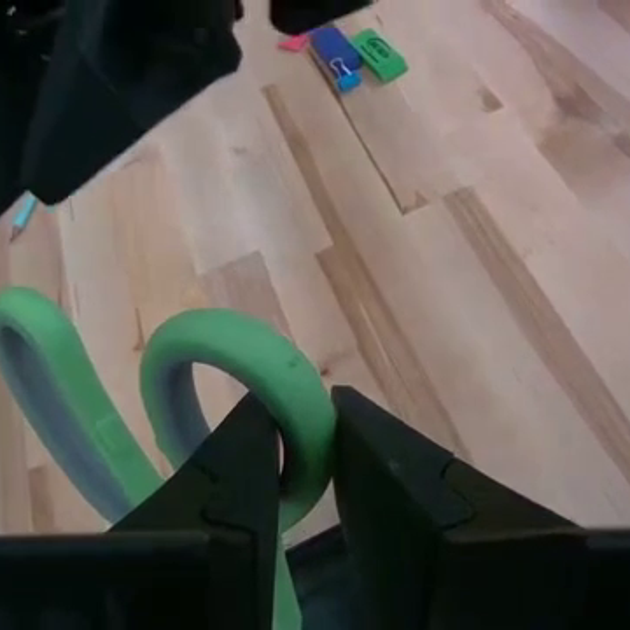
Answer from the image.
Side of the green-handled scissors with respect to the end effector: left or right?
Left
Depth estimate for the green-handled scissors, please. A rough figure will do.
About 9 centimetres
